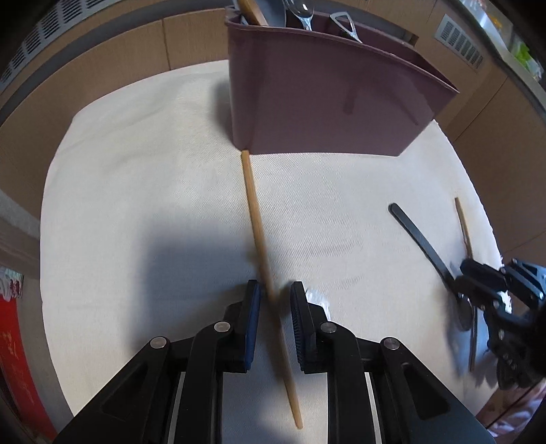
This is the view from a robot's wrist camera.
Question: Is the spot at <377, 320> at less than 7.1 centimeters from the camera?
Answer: no

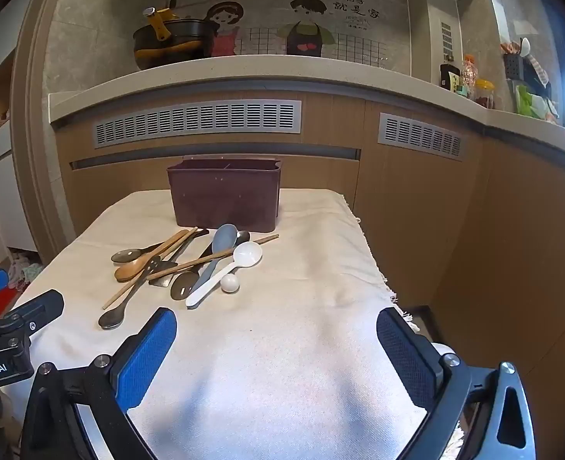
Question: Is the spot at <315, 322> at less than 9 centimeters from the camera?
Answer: no

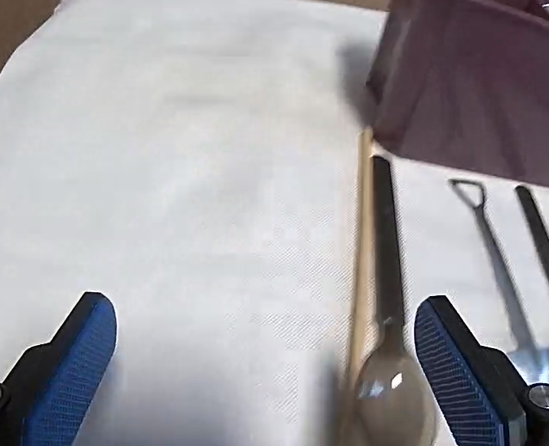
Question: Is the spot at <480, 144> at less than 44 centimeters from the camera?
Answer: yes

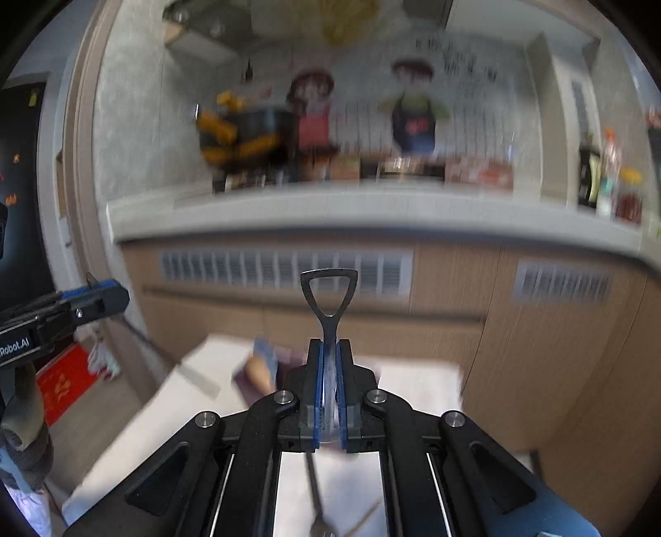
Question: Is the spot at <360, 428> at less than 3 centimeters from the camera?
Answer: no

